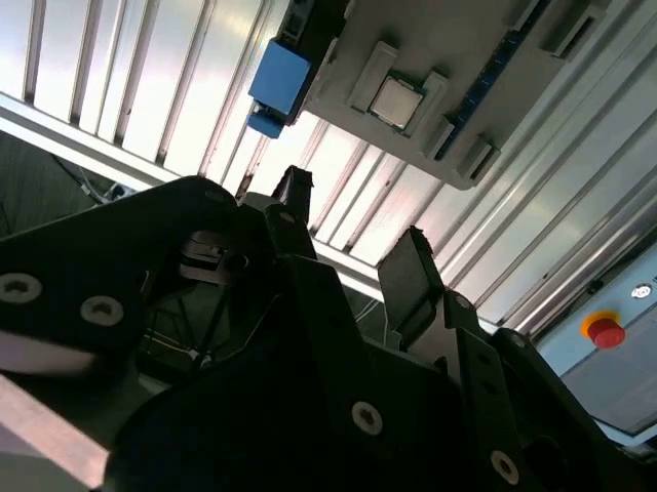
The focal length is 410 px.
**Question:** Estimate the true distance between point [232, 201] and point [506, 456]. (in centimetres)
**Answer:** 8.2

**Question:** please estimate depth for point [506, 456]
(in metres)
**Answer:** 0.070

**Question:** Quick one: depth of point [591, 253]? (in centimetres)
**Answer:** 40.9

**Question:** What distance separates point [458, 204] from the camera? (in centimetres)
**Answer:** 38.8

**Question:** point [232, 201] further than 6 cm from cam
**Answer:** Yes

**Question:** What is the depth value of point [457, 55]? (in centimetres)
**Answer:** 31.2

